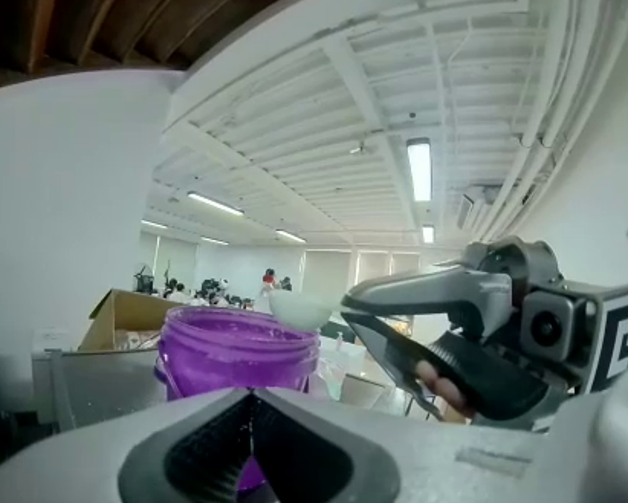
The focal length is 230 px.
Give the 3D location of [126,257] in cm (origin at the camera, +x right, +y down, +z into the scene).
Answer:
(-116.2, 1.6, 112.9)

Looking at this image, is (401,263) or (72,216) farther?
(401,263)

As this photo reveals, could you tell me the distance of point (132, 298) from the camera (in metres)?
0.74

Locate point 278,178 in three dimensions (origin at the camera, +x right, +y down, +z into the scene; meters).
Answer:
(-0.483, -1.088, 3.333)

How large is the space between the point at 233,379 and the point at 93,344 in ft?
2.91

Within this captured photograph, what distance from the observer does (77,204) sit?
2.689 feet

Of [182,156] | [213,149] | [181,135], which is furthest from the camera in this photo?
[182,156]

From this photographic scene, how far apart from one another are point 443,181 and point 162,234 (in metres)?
5.22

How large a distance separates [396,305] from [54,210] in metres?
1.49

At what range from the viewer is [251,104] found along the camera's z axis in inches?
73.10

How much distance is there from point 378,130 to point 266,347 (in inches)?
82.86

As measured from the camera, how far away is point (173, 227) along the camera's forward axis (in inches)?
167.47

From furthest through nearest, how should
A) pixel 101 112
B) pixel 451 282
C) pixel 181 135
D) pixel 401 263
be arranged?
1. pixel 401 263
2. pixel 181 135
3. pixel 101 112
4. pixel 451 282

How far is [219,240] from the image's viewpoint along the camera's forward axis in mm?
4836

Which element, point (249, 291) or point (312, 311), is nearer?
point (312, 311)

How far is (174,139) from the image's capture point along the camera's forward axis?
2015 mm

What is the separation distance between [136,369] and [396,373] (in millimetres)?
449

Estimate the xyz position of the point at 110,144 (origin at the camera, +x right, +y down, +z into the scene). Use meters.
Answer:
(-1.138, -0.686, 0.961)

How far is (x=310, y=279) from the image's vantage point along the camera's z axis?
5355 mm

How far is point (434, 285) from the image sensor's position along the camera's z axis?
13.7 cm

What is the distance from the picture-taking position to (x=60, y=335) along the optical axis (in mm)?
544

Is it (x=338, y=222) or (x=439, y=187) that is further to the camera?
(x=338, y=222)

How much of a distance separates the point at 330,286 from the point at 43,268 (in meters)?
4.99
